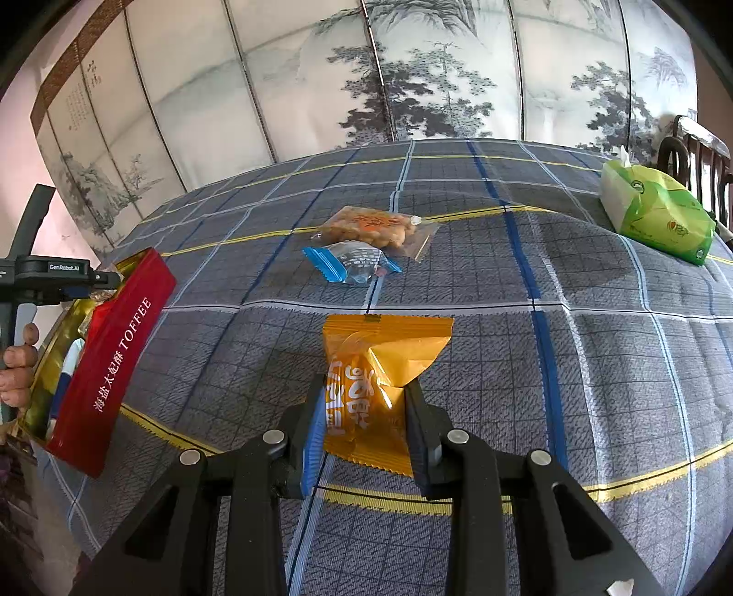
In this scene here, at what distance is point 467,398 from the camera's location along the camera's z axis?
12.5 centimetres

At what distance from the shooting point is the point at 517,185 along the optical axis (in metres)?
0.27

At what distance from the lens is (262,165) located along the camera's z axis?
3.300 ft

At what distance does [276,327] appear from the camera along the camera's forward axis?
18.3cm

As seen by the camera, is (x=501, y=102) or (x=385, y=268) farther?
(x=501, y=102)

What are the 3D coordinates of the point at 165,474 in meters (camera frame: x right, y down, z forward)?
(-0.055, 0.044, 0.053)

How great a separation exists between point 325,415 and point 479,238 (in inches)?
7.10

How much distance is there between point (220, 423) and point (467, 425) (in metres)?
0.13

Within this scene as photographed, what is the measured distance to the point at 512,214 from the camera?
0.21 metres

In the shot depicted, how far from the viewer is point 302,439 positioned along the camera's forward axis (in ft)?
0.25

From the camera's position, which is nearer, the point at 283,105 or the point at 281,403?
the point at 281,403

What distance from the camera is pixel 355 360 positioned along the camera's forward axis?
11.1 centimetres

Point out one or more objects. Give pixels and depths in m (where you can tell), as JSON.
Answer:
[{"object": "tin", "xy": [115, 349]}, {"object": "green tissue pack", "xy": [655, 213]}, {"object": "orange snack packet", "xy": [371, 367], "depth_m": 0.108}, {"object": "blue-ended clear packet", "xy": [351, 264]}, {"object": "painted folding screen", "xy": [412, 69]}]

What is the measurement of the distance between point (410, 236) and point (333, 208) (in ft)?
0.42

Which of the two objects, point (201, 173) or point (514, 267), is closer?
point (514, 267)

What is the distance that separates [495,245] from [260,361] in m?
0.19

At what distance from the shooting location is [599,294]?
0.14 meters

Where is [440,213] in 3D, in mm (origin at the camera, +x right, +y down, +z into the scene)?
(68, -91, 242)
